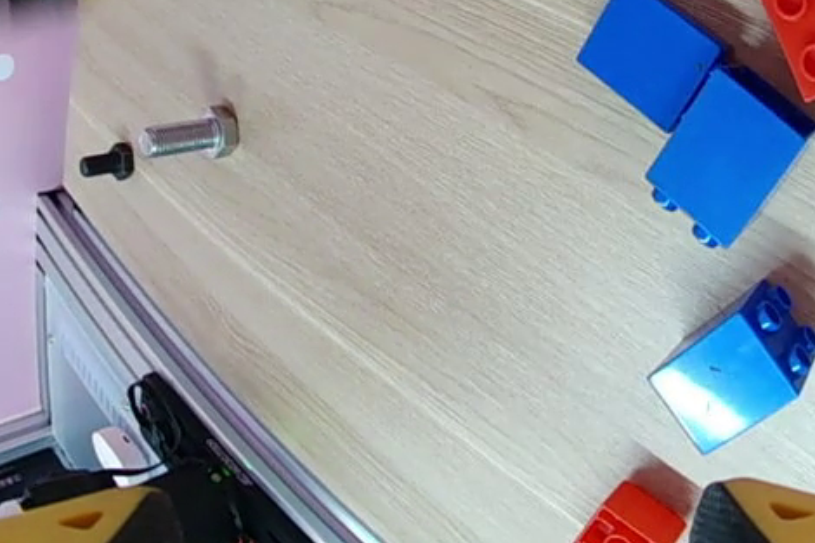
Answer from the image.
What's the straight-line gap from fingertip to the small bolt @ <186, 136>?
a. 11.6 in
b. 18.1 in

a

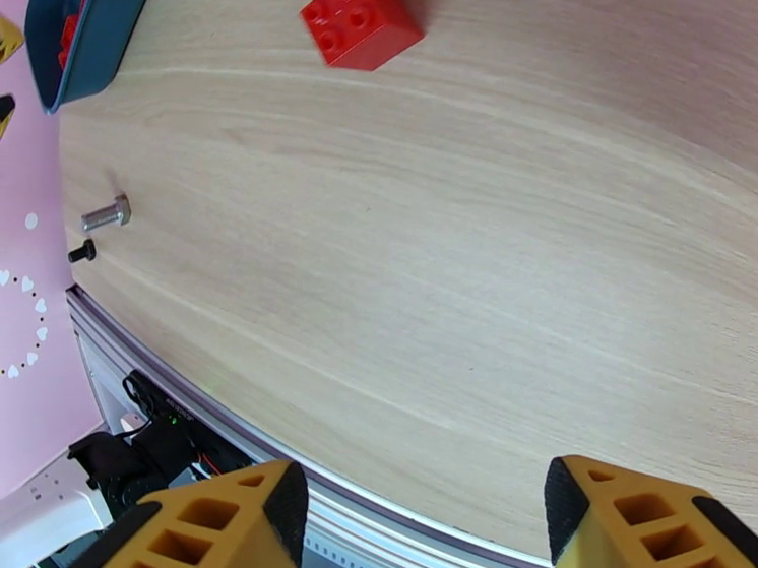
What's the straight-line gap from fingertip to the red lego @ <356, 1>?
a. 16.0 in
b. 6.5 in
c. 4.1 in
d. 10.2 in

b

